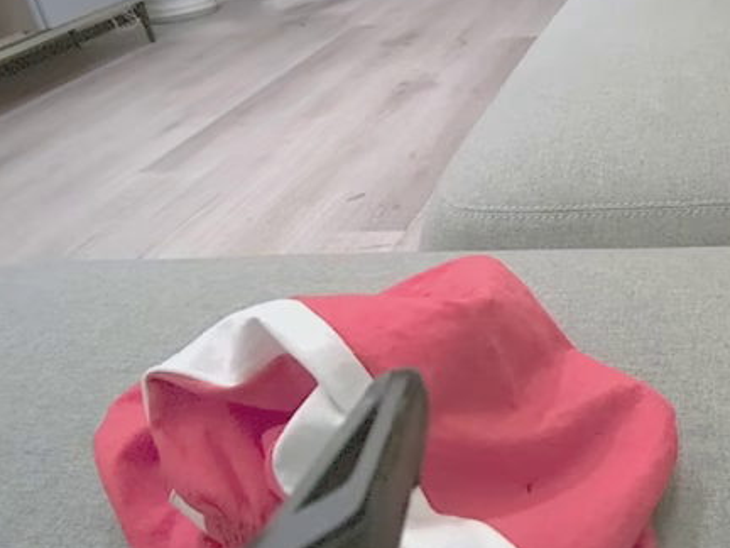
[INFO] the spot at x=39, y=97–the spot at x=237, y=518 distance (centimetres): 283.9
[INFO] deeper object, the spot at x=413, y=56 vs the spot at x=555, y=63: spot at x=413, y=56
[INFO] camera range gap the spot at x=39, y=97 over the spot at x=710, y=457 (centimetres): 258.6
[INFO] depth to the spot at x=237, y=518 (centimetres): 26.8
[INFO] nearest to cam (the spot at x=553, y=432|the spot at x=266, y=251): spot at x=553, y=432
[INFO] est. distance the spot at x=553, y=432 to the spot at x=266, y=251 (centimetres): 128.7
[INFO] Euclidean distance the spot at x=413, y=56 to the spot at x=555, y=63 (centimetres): 166.7
